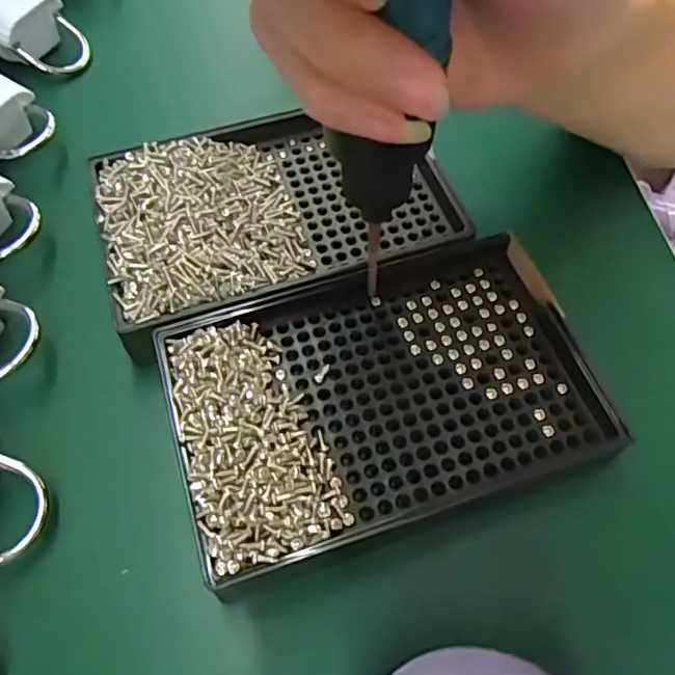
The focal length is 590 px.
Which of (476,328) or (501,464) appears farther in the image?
(476,328)

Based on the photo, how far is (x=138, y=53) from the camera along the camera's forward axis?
0.721 m

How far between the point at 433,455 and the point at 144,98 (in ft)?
2.422

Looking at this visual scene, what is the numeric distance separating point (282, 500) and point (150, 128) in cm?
75.7

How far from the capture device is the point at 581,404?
0.198 m

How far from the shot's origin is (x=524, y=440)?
7.55 inches

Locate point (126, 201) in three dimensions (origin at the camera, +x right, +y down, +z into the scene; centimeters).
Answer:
(-8.0, -5.1, 22.4)

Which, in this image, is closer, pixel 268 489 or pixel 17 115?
pixel 268 489

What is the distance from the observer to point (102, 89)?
0.738 m

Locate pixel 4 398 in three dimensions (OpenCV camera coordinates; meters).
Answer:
(-0.119, 0.022, 0.210)

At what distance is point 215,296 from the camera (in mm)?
207

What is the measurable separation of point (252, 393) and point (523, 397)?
0.091 meters

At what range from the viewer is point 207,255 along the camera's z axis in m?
0.213

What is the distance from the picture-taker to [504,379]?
0.665 feet

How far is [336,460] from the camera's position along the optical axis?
0.188 meters

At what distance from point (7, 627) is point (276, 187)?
181 millimetres

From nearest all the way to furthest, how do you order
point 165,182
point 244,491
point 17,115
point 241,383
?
point 244,491
point 241,383
point 165,182
point 17,115

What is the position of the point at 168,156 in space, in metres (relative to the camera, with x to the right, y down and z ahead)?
(-0.068, -0.073, 0.238)

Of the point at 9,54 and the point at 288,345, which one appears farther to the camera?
the point at 9,54

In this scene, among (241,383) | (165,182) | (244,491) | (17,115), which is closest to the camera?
(244,491)

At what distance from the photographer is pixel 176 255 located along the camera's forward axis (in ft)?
0.691

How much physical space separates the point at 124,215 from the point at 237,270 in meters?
0.050

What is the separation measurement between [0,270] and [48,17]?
0.151m
